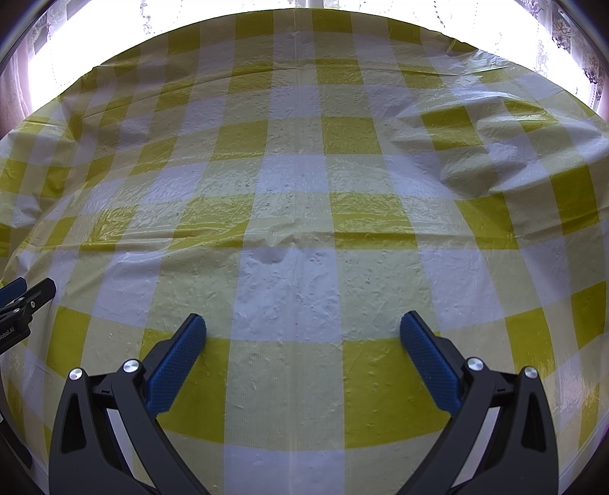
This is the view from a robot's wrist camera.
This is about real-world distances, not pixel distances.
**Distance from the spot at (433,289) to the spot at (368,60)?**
about 0.299 meters

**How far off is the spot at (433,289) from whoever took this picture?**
about 0.126 meters

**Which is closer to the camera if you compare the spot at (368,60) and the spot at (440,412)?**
the spot at (440,412)

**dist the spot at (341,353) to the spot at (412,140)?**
about 0.210 meters

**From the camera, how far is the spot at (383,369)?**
about 0.100 meters

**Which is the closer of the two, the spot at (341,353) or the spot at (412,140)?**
the spot at (341,353)

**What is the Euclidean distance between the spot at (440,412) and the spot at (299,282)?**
about 0.106 meters

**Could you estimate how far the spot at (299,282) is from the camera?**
about 0.130 meters

